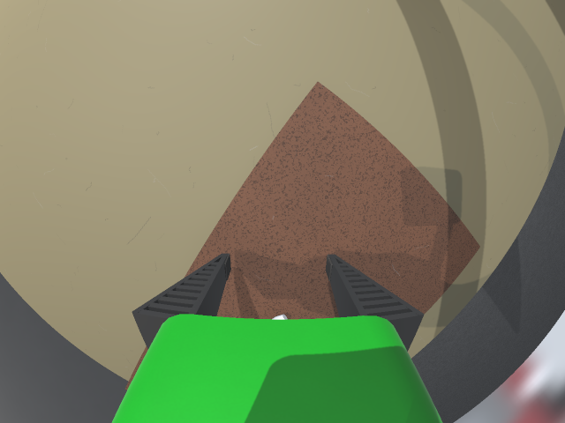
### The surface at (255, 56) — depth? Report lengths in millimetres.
143 millimetres

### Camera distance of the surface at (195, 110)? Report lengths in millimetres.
152 millimetres

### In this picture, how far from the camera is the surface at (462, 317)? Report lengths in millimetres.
1089 millimetres

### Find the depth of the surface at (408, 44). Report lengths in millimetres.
141 millimetres

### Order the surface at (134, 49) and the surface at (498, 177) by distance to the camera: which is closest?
The surface at (134, 49)

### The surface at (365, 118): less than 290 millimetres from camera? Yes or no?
Yes

